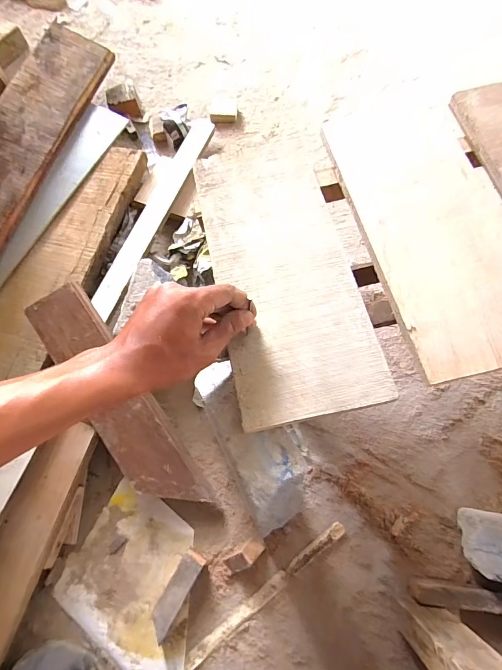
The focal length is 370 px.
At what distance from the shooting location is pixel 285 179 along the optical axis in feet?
1.472

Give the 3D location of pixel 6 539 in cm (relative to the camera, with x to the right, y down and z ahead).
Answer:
(-32.1, 26.8, 48.6)

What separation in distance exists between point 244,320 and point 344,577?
378 mm

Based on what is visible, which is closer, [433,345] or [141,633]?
[433,345]

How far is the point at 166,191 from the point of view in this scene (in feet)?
2.116

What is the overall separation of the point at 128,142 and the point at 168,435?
59.4 centimetres

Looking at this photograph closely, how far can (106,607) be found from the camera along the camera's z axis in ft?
1.577

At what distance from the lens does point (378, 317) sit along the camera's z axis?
390 mm

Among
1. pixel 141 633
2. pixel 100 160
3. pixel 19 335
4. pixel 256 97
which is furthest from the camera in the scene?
pixel 256 97

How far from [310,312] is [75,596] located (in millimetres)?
482

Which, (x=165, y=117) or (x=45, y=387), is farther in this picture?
(x=165, y=117)

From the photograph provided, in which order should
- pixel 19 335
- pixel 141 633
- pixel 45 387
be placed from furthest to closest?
pixel 19 335 → pixel 141 633 → pixel 45 387

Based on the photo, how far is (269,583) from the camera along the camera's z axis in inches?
18.95

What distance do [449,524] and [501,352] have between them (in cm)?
27.5

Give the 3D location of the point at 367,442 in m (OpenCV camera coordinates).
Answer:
(0.167, 0.154, 0.532)

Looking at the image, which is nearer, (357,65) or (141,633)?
(141,633)

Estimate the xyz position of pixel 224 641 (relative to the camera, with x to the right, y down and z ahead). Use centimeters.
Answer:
(-3.3, 38.4, 46.4)

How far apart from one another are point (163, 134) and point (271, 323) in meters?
0.557

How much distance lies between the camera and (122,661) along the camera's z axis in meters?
0.459

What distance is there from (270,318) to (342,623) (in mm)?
408

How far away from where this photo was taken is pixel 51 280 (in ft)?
1.979

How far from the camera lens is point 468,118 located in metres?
0.455

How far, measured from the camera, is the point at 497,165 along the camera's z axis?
0.428m
